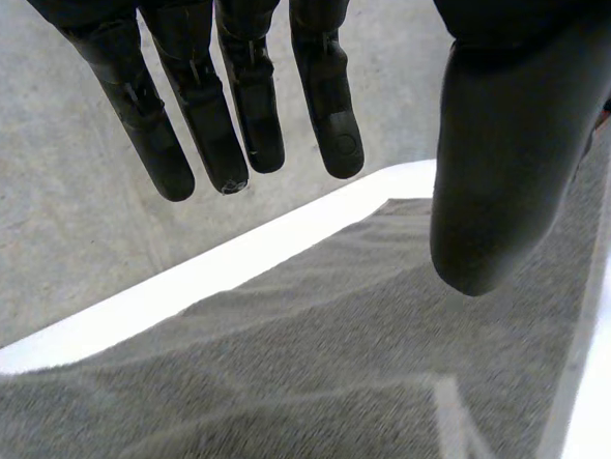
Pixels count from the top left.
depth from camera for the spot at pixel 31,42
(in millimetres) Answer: 558 mm.
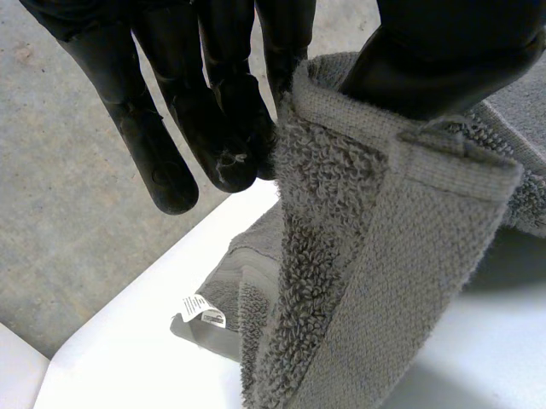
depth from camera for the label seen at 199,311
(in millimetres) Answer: 275 mm.
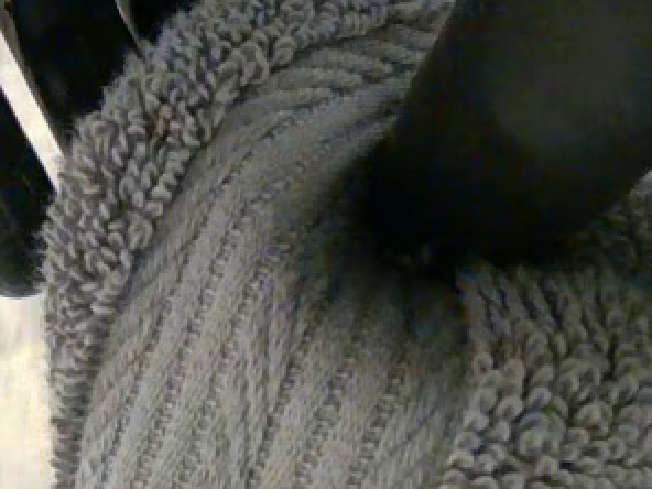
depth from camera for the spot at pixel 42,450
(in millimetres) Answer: 610 mm.
